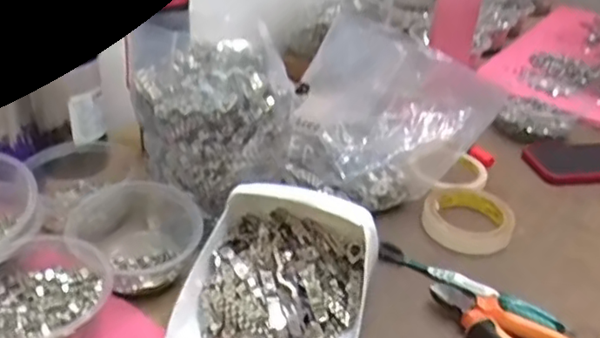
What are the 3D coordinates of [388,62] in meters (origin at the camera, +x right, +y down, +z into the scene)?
(0.100, -0.121, 0.693)

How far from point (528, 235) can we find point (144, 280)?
0.415 m

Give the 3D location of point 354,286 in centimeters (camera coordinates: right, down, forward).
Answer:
(4.9, 10.6, 55.3)

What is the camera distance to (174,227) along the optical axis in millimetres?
609

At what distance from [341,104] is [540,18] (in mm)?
863

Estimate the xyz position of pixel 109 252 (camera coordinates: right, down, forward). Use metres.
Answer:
(-0.187, 0.082, 0.601)

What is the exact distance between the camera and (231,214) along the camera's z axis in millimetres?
609

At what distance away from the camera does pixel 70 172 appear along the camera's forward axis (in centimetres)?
70.1

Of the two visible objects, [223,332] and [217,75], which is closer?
[223,332]

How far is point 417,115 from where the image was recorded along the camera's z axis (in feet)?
2.220

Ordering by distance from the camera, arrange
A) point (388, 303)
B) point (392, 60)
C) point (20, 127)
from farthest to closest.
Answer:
point (392, 60) → point (20, 127) → point (388, 303)

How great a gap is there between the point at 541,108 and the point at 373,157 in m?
0.396

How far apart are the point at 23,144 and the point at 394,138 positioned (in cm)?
39.3

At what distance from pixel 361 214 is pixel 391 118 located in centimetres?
17.6

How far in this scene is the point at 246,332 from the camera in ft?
1.617

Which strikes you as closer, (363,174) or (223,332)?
(223,332)

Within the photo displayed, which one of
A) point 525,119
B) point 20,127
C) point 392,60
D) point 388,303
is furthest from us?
point 525,119

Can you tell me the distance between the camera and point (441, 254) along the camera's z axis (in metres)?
0.673

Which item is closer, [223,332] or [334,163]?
[223,332]

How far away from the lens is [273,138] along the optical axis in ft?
1.940

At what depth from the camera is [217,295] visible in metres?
0.518

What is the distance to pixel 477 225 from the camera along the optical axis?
702 millimetres

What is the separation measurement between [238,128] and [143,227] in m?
0.151
